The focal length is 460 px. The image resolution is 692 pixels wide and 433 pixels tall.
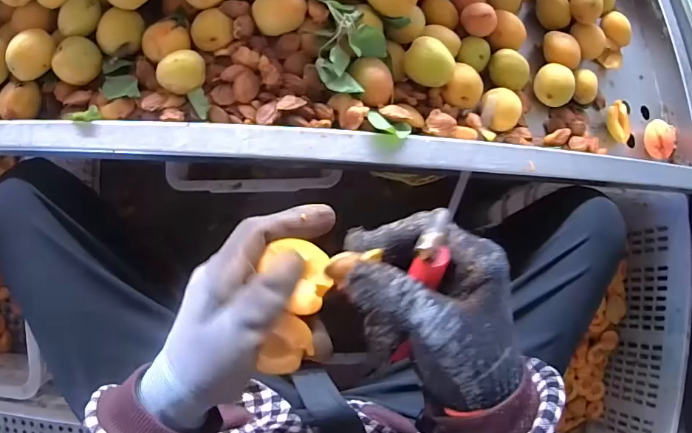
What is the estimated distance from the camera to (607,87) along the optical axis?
0.47m

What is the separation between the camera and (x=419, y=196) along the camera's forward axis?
0.82m

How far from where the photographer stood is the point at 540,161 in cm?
37.8

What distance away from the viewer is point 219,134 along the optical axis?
331mm

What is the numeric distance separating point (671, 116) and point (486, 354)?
47.1cm

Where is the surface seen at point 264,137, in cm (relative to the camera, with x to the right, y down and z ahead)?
(-6.2, -6.0, 33.9)

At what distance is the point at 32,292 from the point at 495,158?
0.40m

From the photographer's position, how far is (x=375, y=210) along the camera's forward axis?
876mm

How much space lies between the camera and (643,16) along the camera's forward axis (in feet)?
1.62

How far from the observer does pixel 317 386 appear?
373 mm

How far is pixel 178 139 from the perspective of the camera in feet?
1.06

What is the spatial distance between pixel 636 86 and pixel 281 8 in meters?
0.45

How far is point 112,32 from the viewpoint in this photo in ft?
1.08

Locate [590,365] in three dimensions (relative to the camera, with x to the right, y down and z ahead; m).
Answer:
(0.471, 0.283, 0.740)

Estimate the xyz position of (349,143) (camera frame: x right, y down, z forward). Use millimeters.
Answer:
(3, -56, 350)
